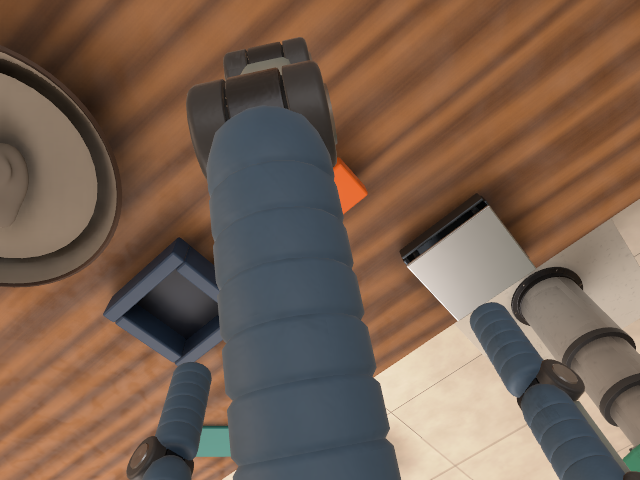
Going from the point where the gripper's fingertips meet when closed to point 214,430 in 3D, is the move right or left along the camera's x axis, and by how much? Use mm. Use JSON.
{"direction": "left", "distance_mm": 166}

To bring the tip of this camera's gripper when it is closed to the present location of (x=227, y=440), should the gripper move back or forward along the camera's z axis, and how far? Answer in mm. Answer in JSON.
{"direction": "forward", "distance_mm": 563}

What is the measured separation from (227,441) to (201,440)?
4.1 cm

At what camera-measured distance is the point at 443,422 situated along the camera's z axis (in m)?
1.97

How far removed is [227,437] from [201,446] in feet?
0.15

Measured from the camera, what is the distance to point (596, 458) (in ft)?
0.41

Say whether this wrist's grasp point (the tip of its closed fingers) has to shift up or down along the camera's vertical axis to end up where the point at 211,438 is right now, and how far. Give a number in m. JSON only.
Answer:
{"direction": "down", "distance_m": 0.301}

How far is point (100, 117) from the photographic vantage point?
49.2 cm

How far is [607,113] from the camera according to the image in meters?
0.54

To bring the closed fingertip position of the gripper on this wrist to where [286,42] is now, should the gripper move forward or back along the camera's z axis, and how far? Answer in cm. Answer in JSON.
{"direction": "back", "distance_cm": 7.8}

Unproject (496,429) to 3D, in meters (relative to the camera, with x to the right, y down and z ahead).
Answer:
(0.769, 0.826, 2.024)

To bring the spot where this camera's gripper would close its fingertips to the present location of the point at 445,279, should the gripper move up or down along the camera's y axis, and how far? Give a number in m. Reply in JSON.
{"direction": "down", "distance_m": 0.037}

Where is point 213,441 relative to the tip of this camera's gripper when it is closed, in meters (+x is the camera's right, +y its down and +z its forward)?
(-0.170, 0.307, 0.562)

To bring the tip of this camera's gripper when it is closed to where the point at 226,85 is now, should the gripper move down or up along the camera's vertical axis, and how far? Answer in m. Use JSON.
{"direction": "up", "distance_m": 0.033}

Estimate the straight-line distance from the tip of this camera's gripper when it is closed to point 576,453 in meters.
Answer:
0.10

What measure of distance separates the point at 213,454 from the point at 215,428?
0.200ft

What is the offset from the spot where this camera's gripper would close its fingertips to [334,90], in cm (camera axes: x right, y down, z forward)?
(1.4, -17.3, 32.3)

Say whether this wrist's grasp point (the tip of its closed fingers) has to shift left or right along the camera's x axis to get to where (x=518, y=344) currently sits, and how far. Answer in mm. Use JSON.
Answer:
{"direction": "right", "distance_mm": 69}

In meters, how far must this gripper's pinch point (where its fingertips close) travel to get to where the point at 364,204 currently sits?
0.40

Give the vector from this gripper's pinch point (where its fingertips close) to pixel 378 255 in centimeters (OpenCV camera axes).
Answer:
(7.5, 0.7, 42.7)
